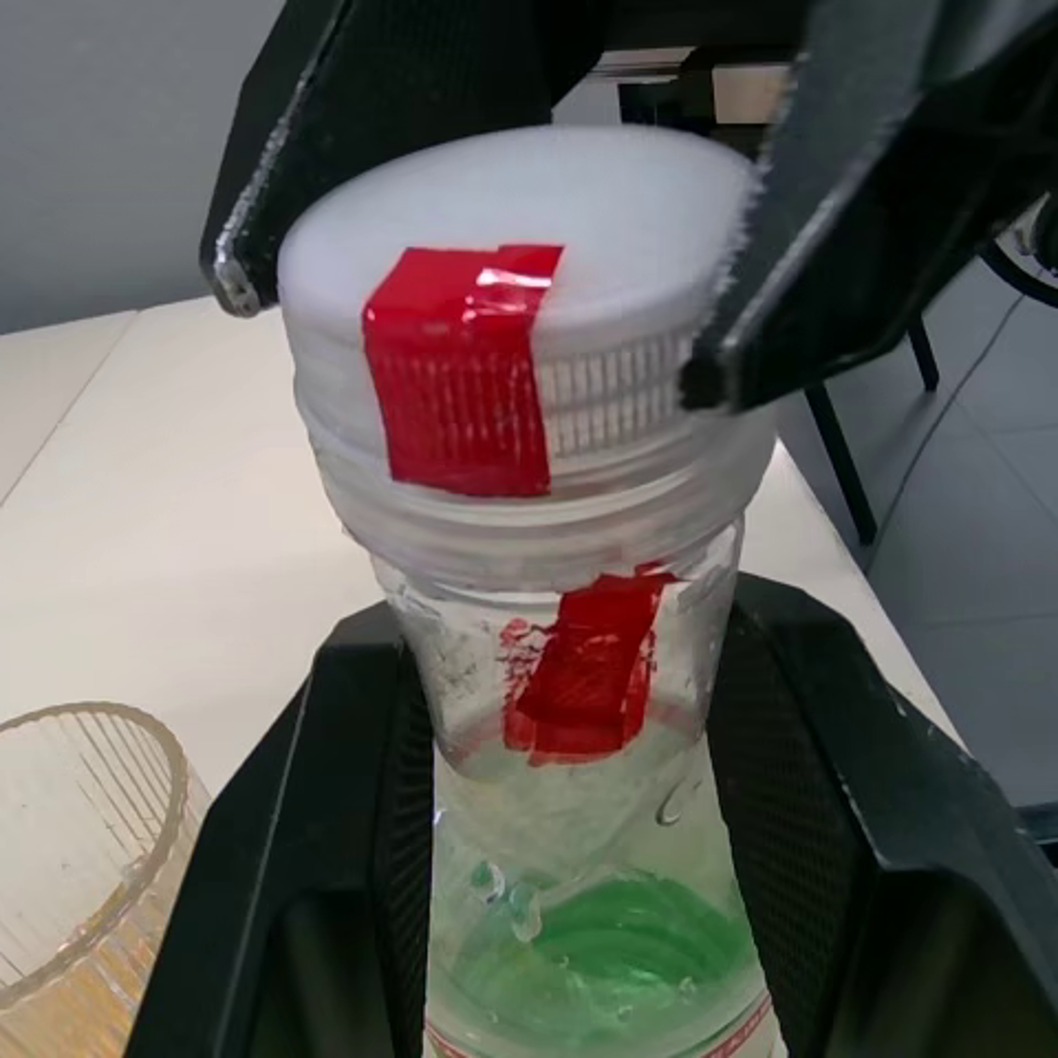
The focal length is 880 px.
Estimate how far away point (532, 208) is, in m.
0.06
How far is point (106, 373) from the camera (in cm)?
58.6
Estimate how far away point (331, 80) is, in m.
0.07
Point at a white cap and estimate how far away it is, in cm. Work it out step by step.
Pixel: (640, 203)
Edges: (296, 378), (689, 345)
Apparent size = sqrt((689 - 296)^2 + (378 - 345)^2) = 394 px
Real size: about 2.7 cm
Depth = focal length * real size / apparent size = 880 * 2.7 / 394 = 6.0 cm
